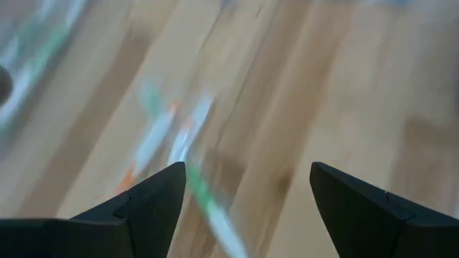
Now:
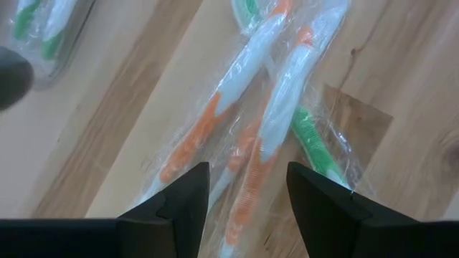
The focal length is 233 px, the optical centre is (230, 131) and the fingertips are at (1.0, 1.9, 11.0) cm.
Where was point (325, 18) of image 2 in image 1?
[198, 111]
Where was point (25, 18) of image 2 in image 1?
out of view
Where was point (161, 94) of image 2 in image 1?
[94, 161]
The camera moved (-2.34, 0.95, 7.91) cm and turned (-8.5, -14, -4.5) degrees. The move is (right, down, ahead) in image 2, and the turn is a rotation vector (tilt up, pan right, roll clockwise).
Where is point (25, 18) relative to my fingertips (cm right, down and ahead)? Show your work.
In image 1: out of view, so can't triangulate
Depth ~ 15.1 cm
Right of the camera ~ -13.5 cm
Down from the camera ~ -7.4 cm
From the fingertips = (right, down, depth) - fingertips = (-13.5, -7.4, 15.1) - (1.0, 1.9, 11.0) = (-14.5, -9.3, 4.1) cm
Would closing now pinch that exact spot? no
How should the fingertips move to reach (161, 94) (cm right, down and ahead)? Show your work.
In image 1: (94, 161)
Lens distortion: small
With the camera's turn undone = (94, 161) rotated by (8.5, 14, 4.5) degrees = (162, 117)
Shift in y = 117 - 94 = 23 px
Pixels from centre = 117 - 131 = -14 px
Depth = (focal length * move down - pixels from centre * move ahead) / shift = (233 * 0.95 - (-14) * 7.91) / 23 = (221.35 - (-110.74)) / 23 = 332.09 / 23 = 14.4 cm
Right of the camera = (x - centre x) * depth / focal length = (161 - 230) * 14.4 / 233 = -4.3 cm
Down from the camera = (y - centre y) * depth / focal length = (94 - 131) * 14.4 / 233 = -2.3 cm
From the fingertips = (right, down, depth) - fingertips = (-4.3, -2.3, 14.4) - (1.0, 1.9, 11.0) = (-5.3, -4.2, 3.4) cm
Would closing now pinch that exact spot? no
